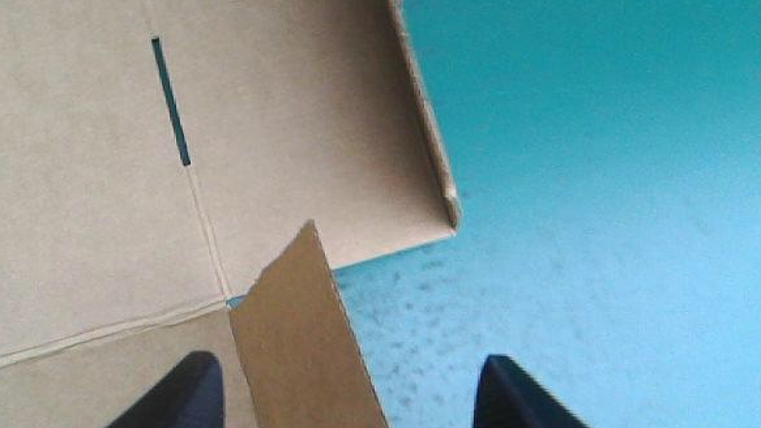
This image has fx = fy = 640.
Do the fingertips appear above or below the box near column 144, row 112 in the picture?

In the picture, the fingertips are below the box near column 144, row 112.

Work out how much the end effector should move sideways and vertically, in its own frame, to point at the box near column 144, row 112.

Move 8.6cm left and 2.2cm up.

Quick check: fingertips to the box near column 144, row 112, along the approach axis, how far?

About 17.3cm, forward only.

